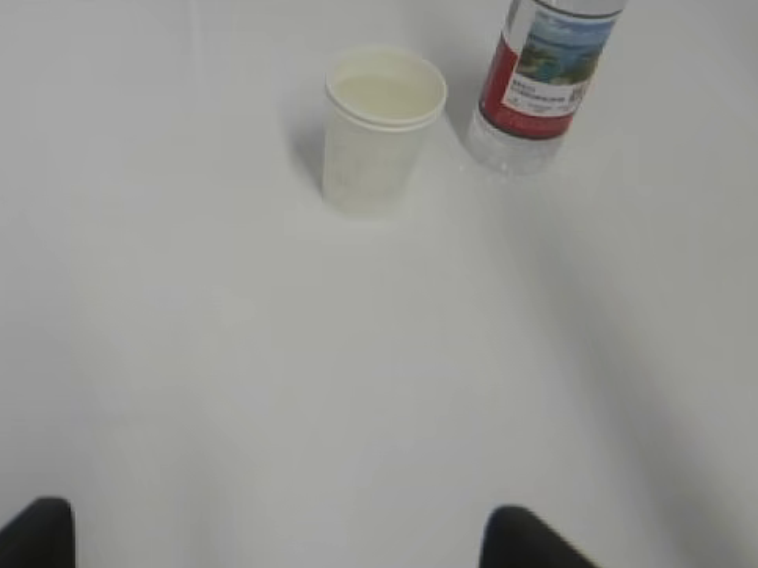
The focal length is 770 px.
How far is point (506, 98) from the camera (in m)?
0.493
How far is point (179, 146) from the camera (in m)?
0.531
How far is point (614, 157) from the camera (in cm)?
55.6
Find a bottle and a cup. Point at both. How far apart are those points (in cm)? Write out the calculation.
Bottle: at (542, 71), depth ≈ 46.7 cm
Cup: at (382, 126), depth ≈ 43.2 cm
Gap in the image plane ≈ 10.9 cm
Depth gap = 46.7 - 43.2 = 3.5 cm
Distance = √(gap in the image plane² + depth gap²) = √(10.9² + 3.5²) = 11.4 cm
